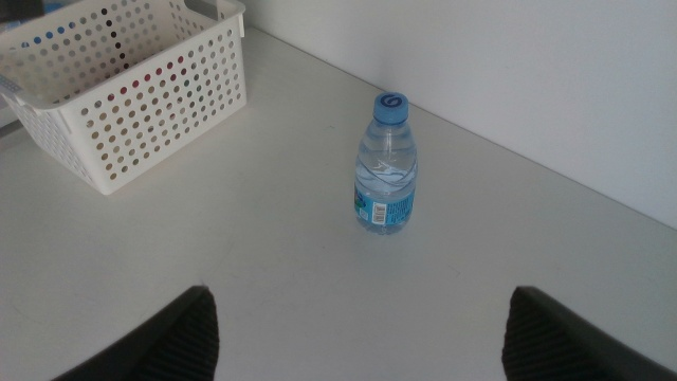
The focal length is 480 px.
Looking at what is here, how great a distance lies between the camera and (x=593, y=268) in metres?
0.500

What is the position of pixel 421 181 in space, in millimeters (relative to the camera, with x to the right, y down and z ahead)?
(112, -14, 593)

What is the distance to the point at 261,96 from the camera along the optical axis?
0.725 meters

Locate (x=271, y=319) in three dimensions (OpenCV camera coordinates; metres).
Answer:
(-0.058, 0.121, 0.461)

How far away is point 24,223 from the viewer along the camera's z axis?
0.548m

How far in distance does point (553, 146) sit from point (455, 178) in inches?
5.05

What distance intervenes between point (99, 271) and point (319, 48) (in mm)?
463

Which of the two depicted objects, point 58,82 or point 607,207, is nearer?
point 607,207

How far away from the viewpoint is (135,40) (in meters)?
0.700

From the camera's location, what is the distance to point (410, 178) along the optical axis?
475mm

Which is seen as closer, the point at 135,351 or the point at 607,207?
the point at 135,351

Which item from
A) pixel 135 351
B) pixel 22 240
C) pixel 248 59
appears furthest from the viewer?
pixel 248 59

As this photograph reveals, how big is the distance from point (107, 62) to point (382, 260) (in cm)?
48.2

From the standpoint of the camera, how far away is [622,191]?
1.883 feet

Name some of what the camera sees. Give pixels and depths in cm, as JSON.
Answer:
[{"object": "dustbin", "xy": [126, 101], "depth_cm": 52.6}, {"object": "bottle", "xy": [385, 168], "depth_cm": 45.6}]

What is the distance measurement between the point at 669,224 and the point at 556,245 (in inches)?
5.89

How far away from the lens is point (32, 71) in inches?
23.52

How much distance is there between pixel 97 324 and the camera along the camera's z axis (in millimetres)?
457
